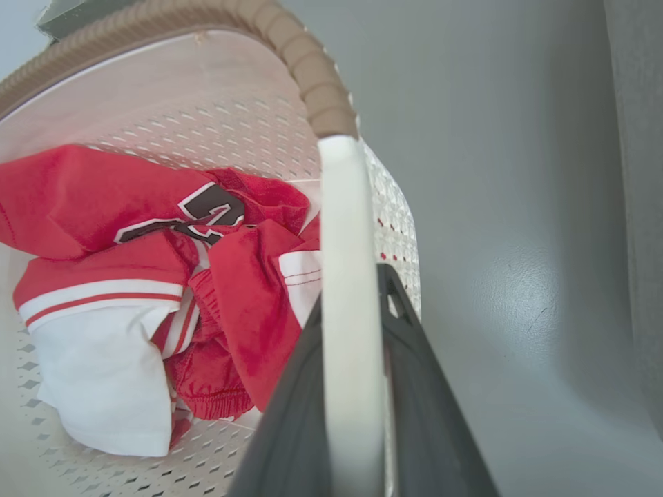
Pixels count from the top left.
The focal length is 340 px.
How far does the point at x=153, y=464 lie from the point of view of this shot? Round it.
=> Roughly 8 inches
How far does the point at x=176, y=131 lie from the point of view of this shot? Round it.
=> Roughly 7 inches
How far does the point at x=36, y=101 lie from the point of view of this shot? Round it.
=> Roughly 6 inches
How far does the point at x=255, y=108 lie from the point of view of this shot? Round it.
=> Roughly 6 inches
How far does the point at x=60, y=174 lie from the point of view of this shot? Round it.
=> Roughly 7 inches
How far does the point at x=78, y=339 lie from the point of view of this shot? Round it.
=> Roughly 7 inches
